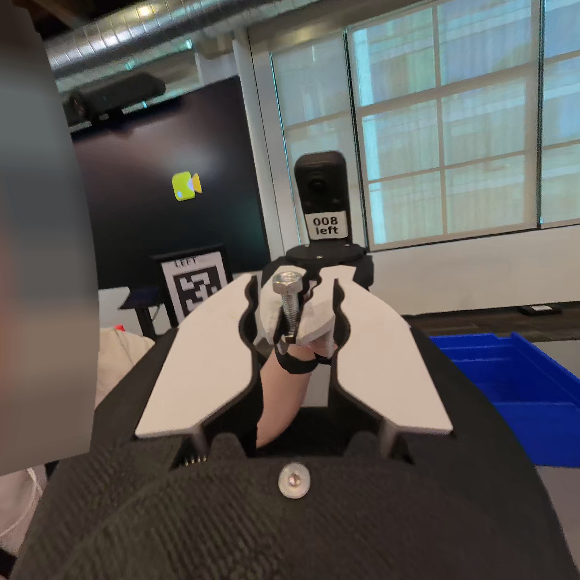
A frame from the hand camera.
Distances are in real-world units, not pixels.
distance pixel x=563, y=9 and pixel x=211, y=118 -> 2.98m
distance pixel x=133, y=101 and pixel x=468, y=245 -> 2.82m
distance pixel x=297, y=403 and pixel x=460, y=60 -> 3.25m
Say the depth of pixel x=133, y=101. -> 1.40m
